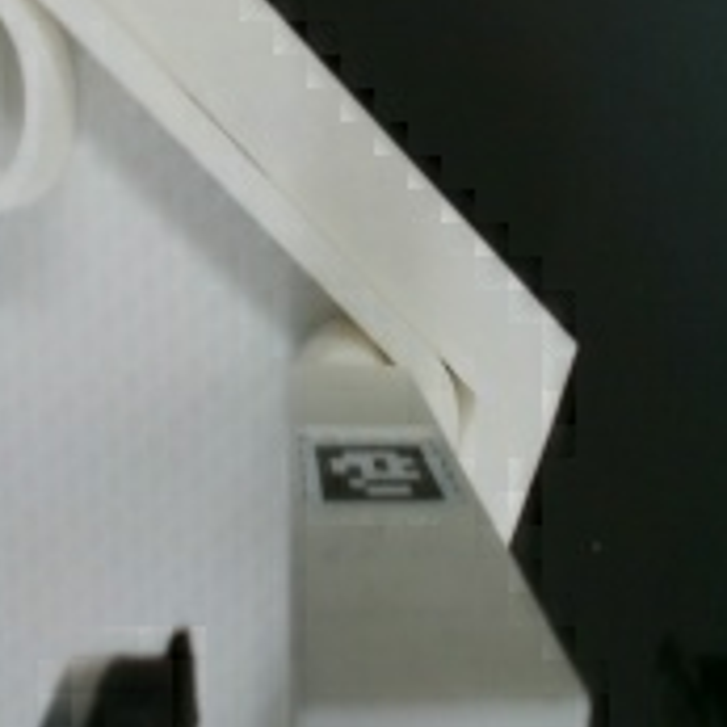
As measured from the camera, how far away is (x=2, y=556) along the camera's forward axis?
0.19m

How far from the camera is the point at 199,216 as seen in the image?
0.623 ft

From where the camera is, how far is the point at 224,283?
19.3cm

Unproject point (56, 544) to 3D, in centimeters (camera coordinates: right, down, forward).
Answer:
(-8.9, 2.9, 19.6)

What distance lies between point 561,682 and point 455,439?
105 mm

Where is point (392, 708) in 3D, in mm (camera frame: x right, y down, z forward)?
(3, 19, 66)

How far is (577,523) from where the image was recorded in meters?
0.21

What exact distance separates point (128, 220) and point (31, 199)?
0.02 metres

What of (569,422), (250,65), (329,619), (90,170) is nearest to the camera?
(329,619)

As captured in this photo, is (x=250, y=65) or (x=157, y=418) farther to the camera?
(x=157, y=418)

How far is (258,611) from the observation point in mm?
204

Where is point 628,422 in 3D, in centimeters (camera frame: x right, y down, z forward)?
(8.4, 1.1, 21.0)

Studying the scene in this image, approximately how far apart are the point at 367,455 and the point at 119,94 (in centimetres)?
10.7

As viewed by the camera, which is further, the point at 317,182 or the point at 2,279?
the point at 2,279

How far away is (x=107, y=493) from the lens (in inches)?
7.71

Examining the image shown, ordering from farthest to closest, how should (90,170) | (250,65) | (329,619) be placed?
(90,170) > (250,65) > (329,619)

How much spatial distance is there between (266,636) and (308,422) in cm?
8.4

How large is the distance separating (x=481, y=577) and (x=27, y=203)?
0.14 metres

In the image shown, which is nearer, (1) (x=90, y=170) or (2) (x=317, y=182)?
(2) (x=317, y=182)

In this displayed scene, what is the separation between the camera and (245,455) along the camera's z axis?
19.8 centimetres

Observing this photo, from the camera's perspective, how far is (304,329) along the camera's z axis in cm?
19.6

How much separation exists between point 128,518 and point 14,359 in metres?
0.04

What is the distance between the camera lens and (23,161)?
166 millimetres
